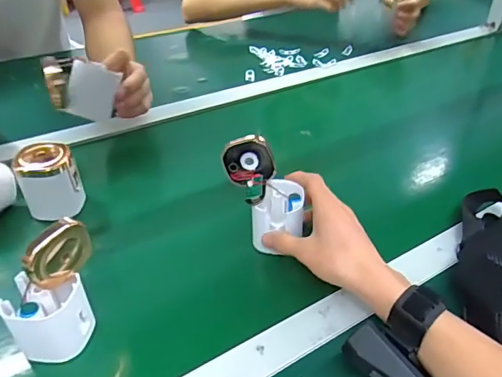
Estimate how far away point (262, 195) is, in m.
0.473
